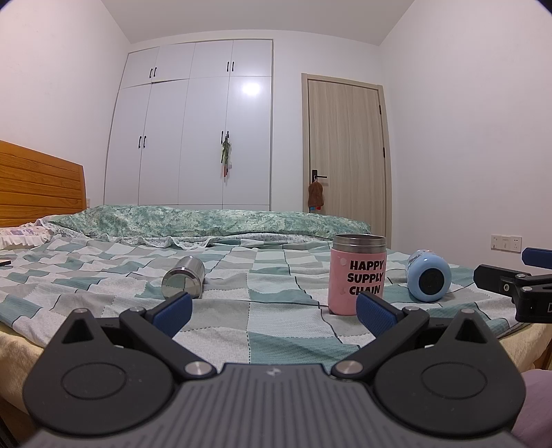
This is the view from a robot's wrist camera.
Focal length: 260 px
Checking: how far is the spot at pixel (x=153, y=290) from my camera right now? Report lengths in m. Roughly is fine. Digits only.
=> 0.4
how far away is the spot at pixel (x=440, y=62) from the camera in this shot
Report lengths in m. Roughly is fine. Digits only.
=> 1.4
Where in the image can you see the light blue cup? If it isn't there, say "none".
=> (x=429, y=275)
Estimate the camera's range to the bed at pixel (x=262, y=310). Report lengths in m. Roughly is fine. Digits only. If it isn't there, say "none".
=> 0.4
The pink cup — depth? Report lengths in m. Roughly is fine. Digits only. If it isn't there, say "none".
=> 0.3
